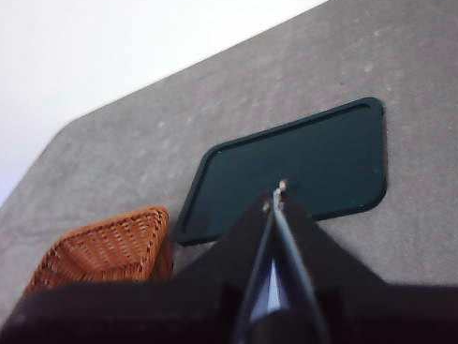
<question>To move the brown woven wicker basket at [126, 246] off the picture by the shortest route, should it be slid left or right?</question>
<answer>left</answer>
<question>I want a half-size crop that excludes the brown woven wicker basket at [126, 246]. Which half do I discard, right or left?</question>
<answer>left</answer>
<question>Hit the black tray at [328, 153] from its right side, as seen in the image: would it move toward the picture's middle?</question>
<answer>yes</answer>
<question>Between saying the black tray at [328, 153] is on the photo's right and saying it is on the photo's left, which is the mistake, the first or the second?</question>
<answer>the second</answer>
